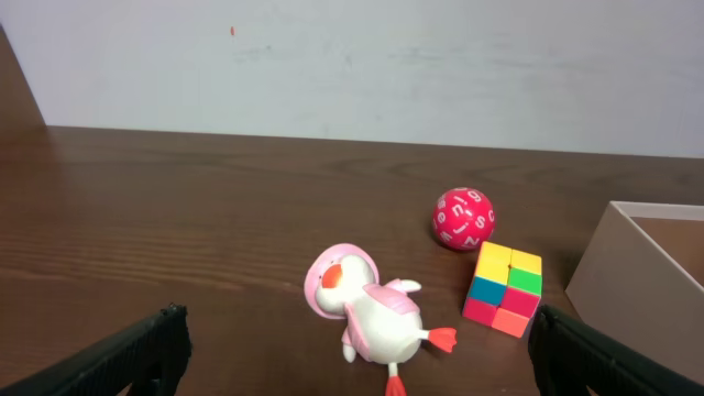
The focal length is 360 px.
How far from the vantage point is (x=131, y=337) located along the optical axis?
0.239 ft

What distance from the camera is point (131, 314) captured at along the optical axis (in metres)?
0.29

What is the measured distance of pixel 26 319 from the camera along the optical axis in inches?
11.13

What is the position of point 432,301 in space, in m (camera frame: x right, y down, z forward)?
(0.069, 0.092, 0.318)

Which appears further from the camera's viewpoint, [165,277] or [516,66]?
[516,66]

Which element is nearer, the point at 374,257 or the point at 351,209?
the point at 374,257

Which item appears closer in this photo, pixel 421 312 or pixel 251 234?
pixel 421 312

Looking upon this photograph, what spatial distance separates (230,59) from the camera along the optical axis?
538mm

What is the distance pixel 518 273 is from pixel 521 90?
1.250 feet

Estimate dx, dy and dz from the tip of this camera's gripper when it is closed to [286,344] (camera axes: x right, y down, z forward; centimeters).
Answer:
(-5.2, 7.9, 18.0)

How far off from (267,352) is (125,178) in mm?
346

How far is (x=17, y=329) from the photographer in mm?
275

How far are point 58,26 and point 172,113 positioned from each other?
18.4cm

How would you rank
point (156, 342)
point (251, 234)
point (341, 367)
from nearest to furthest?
point (156, 342) → point (341, 367) → point (251, 234)

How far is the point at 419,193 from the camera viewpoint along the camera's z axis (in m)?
0.48

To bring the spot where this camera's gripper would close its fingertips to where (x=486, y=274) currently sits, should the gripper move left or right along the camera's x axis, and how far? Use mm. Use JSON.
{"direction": "right", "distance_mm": 103}

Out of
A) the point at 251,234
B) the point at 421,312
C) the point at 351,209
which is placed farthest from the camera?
the point at 351,209

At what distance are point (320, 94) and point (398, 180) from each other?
193mm

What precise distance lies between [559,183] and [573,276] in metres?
0.24

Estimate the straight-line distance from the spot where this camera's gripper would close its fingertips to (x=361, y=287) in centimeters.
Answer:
17.7

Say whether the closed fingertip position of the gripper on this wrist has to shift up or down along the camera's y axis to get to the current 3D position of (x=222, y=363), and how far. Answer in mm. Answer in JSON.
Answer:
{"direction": "down", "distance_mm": 86}

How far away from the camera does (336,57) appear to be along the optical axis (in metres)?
0.54

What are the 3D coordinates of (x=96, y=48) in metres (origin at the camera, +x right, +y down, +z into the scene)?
(-0.390, -0.226, 0.531)

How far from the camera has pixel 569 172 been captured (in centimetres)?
55.0

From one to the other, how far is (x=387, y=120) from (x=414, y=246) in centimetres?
27.4

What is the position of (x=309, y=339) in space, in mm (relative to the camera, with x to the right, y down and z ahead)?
(-36, 110, 280)

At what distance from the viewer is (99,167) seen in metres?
0.50
